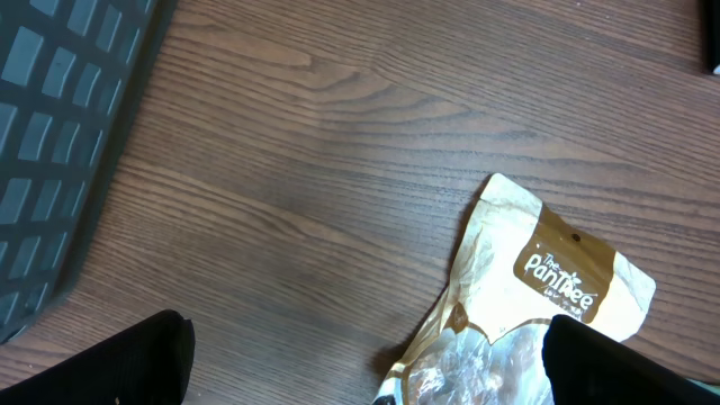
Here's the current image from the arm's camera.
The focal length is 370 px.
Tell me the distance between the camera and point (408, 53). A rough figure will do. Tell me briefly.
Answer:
Approximately 290 millimetres.
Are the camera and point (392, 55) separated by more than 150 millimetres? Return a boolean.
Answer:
true
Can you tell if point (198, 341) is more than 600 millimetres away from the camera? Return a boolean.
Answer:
false
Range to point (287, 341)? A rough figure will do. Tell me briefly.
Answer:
Maybe 290 millimetres.
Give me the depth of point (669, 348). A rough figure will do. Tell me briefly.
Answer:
About 284 millimetres.
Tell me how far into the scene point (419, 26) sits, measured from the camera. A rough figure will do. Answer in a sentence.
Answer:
The depth is 290 millimetres.
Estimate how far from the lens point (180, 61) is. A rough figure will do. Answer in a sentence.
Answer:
I'd estimate 293 millimetres.
